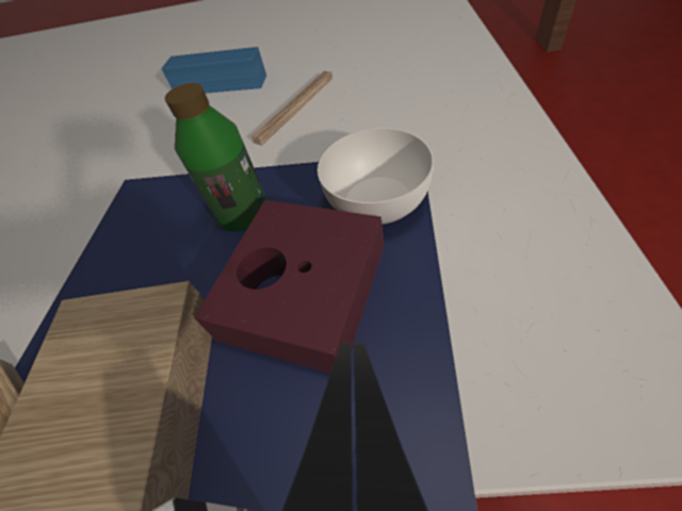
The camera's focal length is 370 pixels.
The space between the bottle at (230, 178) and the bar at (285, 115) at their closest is 8.6 centimetres.
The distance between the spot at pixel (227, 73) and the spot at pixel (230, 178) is 29.5 centimetres.
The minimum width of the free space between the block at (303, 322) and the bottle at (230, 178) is 2.2 centimetres.
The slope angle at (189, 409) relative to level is 90 deg.
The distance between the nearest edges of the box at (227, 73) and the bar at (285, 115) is 7.8 centimetres.
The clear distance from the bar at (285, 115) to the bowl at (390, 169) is 13.6 centimetres.
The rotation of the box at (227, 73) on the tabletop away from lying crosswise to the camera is 6 deg.
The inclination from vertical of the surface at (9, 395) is 89 deg.
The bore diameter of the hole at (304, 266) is 1.1 centimetres.
